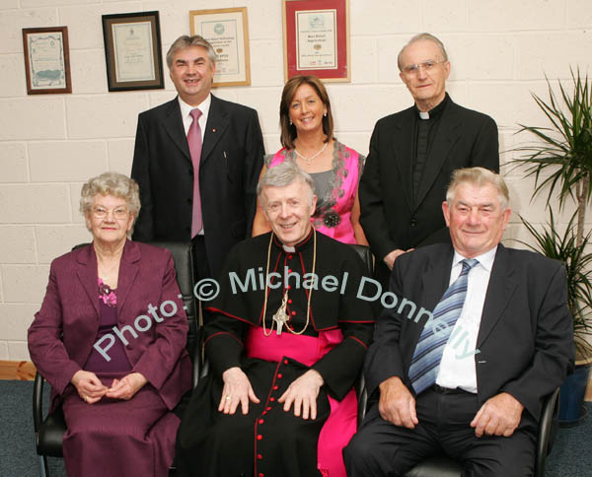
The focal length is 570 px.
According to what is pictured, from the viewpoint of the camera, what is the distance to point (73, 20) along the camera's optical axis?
3211 mm

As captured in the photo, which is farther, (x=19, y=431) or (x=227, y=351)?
(x=19, y=431)

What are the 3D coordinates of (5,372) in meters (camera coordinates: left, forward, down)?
(1.83, 3.60, 0.84)

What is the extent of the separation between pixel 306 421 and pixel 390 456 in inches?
11.2

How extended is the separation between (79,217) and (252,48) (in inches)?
56.1

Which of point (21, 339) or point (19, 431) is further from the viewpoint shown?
point (21, 339)

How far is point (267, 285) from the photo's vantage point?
2150mm

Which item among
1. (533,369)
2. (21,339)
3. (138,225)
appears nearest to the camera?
(533,369)

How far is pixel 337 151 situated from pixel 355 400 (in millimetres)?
1127

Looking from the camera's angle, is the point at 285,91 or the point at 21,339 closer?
the point at 285,91

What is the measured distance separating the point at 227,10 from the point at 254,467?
2.31m

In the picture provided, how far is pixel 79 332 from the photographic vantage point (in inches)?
85.5

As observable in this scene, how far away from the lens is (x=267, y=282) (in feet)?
7.07

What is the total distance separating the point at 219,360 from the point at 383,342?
585 millimetres

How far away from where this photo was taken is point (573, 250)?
8.92ft

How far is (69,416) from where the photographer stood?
202 cm

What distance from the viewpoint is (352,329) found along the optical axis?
2090mm

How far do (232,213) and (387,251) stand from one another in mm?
792

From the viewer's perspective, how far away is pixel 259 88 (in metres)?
3.10

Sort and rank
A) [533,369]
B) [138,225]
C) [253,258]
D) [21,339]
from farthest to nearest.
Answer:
[21,339], [138,225], [253,258], [533,369]

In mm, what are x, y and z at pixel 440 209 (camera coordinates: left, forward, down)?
(-590, 2332, -119)

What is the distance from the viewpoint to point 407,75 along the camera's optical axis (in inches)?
92.6

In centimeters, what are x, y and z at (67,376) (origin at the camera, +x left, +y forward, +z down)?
(83, 208, 50)
